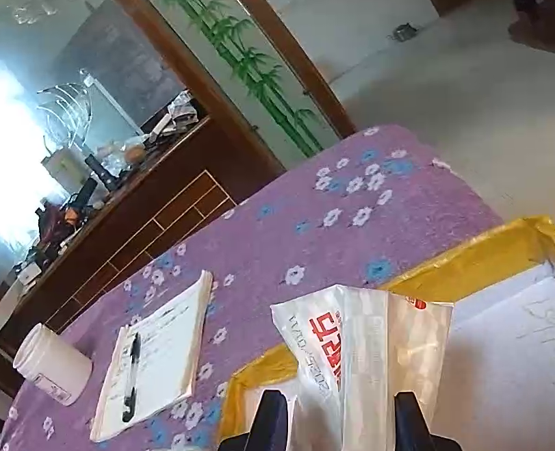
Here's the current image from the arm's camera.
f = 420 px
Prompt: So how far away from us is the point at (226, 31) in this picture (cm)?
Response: It's roughly 111.9 centimetres from the lens.

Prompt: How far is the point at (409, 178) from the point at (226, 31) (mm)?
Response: About 939 millimetres apart.

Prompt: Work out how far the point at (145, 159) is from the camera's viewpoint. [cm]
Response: Approximately 118.6 centimetres.

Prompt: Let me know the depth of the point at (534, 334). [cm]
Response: 17.4 centimetres from the camera.

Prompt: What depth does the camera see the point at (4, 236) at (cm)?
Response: I'd estimate 139.8 centimetres.

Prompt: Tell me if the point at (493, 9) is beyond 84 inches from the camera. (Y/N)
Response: Y.

